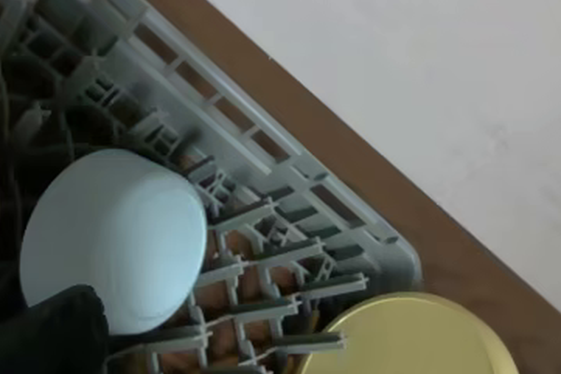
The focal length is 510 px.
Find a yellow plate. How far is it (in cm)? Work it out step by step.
Position in the image: (425, 362)
Edge pixels: (311, 354), (508, 354)
Span in the image = 508 - 311 = 197 px
Actual span ≈ 15.7 cm
Distance from the camera = focal length · actual span / span in the image = 510 · 15.7 / 197 = 40.6 cm
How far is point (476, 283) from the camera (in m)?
0.695
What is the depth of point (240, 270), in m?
0.428
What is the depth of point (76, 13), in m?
0.380
